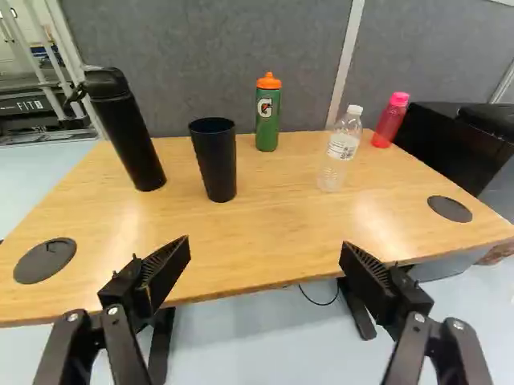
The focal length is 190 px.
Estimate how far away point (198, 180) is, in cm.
50.8
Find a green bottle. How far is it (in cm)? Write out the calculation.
Location: (268, 86)
Edge pixels: (256, 111), (279, 111)
Apparent size = 279 - 256 = 23 px
True size ≈ 6.7 cm
Distance from the camera = focal length × true size / apparent size = 190 × 6.7 / 23 = 55.3 cm
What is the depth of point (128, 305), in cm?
10.6
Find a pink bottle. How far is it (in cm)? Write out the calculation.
Location: (391, 116)
Edge pixels: (381, 115), (400, 123)
Apparent size = √((400 - 381)² + (123 - 115)²) = 21 px
True size ≈ 6.6 cm
Distance from the camera = focal length × true size / apparent size = 190 × 6.6 / 21 = 59.7 cm
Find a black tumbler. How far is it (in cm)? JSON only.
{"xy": [213, 134], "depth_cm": 33.3}
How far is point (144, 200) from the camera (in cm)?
44.3
